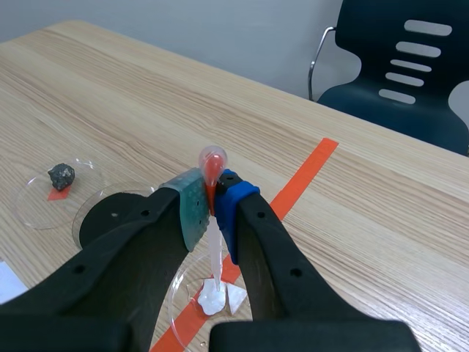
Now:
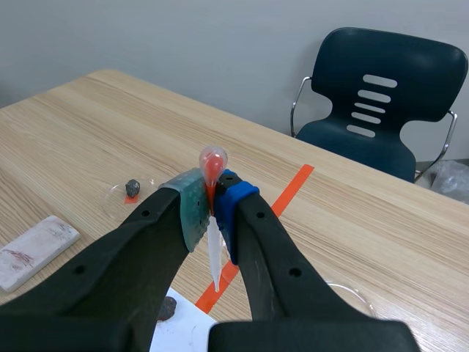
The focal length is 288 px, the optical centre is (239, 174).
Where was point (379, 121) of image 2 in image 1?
[421, 83]
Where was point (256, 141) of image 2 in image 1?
[254, 105]
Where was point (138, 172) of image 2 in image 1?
[80, 152]
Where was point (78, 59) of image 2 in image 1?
[51, 14]
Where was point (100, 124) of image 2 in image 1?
[45, 86]
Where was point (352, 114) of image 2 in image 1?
[387, 74]
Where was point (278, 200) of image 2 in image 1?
[282, 196]
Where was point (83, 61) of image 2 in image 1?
[59, 16]
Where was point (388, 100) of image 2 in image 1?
[437, 53]
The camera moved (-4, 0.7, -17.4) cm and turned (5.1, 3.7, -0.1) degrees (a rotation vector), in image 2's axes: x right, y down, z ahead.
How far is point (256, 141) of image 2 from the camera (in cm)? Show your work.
In image 1: (254, 105)
Lens distortion: small
Corrected for the turn = (254, 105) rotated by (-5.1, -3.7, 0.1) degrees = (235, 132)
Parallax in x = 235 - 256 = -21 px
Pixels from centre = 235 - 239 = -4 px
Depth = (focal length · move right - pixels from centre · move ahead) / parallax = (288 · (-4) - (-4) · (-17.4)) / (-21) = (-1152 - 69.6) / (-21) = -1221.6 / (-21) = 58.2 cm
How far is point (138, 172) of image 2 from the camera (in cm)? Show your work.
In image 1: (80, 152)
Lens distortion: small
Corrected for the turn = (80, 152) rotated by (-5.1, -3.7, 0.1) degrees = (55, 177)
Parallax in x = 55 - 138 = -83 px
Pixels from centre = 55 - 239 = -184 px
Depth = (focal length · move right - pixels from centre · move ahead) / parallax = (288 · (-4) - (-184) · (-17.4)) / (-83) = (-1152 - 3201.6) / (-83) = -4353.6 / (-83) = 52.5 cm
